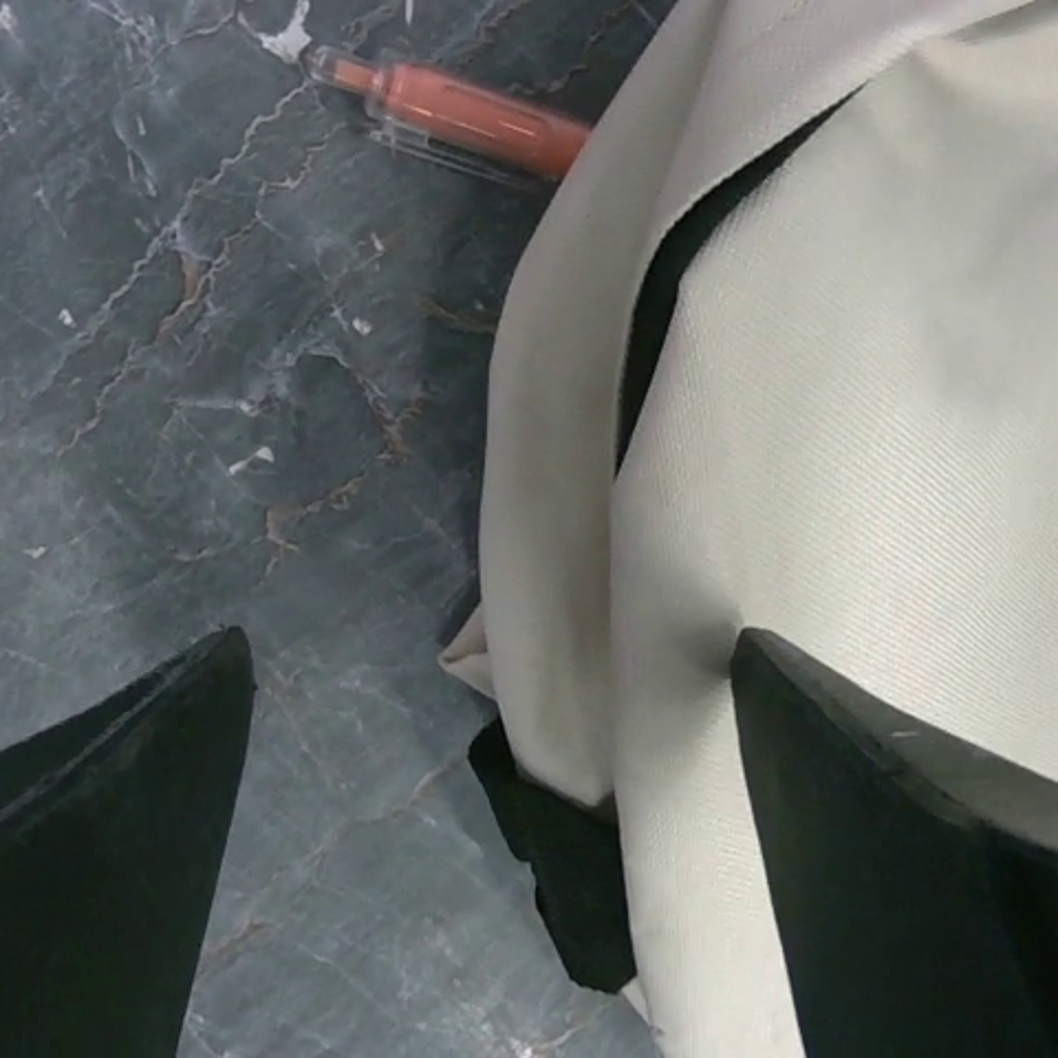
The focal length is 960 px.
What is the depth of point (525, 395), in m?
0.157
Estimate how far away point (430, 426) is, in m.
0.195
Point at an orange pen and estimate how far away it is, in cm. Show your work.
Position in the image: (459, 122)
Edges: (426, 154), (455, 76)
Span in the image = sqrt((455 - 426)^2 + (154 - 76)^2) = 83 px
Actual span ≈ 1.5 cm
Depth = focal length * actual span / span in the image = 960 * 1.5 / 83 = 17.3 cm
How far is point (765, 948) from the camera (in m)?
0.163
